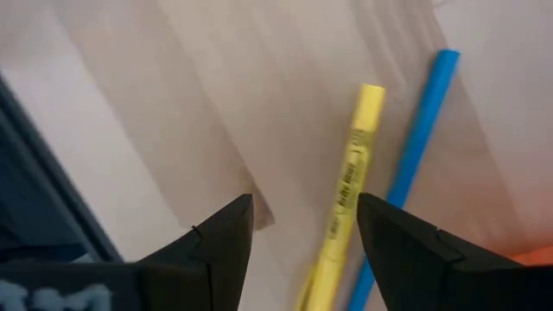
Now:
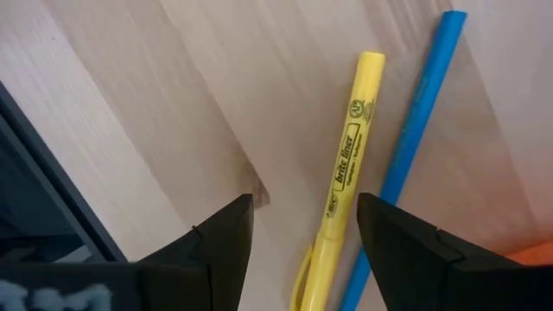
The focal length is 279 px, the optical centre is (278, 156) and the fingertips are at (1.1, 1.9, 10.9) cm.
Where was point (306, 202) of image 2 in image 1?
[309, 225]
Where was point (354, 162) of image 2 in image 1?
[356, 187]
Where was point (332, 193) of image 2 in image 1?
[334, 216]
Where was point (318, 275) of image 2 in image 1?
[320, 294]
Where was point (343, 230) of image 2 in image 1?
[345, 251]
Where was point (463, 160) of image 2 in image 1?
[459, 184]
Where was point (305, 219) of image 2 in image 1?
[308, 242]
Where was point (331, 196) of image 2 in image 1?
[333, 219]
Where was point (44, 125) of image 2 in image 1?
[54, 138]
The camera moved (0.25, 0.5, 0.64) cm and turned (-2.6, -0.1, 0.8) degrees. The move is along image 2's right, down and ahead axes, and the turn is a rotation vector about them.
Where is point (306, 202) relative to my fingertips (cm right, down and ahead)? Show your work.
Same point in image 1: (309, 225)
Lens distortion: small
Corrected for the turn = (309, 225) rotated by (2.6, 0.1, -0.8) degrees = (310, 211)
Disparity in y = 211 - 202 = 9 px, too small to triangulate
Depth ~ 12.5 cm
Right of the camera = (x - centre x) * depth / focal length = (306 - 278) * 12.5 / 279 = 1.3 cm
Down from the camera = (y - centre y) * depth / focal length = (202 - 156) * 12.5 / 279 = 2.1 cm
Offset = (right, down, depth) - fingertips = (1.3, 2.1, 12.5) - (1.1, 1.9, 10.9) = (0.2, 0.2, 1.6) cm
Is that point where the fingertips would close? maybe
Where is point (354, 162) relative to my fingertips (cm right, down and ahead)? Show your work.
Same point in image 1: (356, 187)
Lens distortion: small
Corrected for the turn = (356, 187) rotated by (2.6, 0.1, -0.8) degrees = (357, 173)
Disparity in y = 173 - 162 = 11 px
Pixels from centre = 173 - 156 = 17 px
Depth = (focal length * move down - pixels from centre * move ahead) / disparity = (279 * 0.5 - 17 * 0.64) / 11 = (139.5 - 10.88) / 11 = 128.62 / 11 = 11.7 cm
Right of the camera = (x - centre x) * depth / focal length = (354 - 278) * 11.7 / 279 = 3.2 cm
Down from the camera = (y - centre y) * depth / focal length = (162 - 156) * 11.7 / 279 = 0.3 cm
Offset = (right, down, depth) - fingertips = (3.2, 0.3, 11.7) - (1.1, 1.9, 10.9) = (2.1, -1.6, 0.8) cm
Is that point where the fingertips would close? maybe
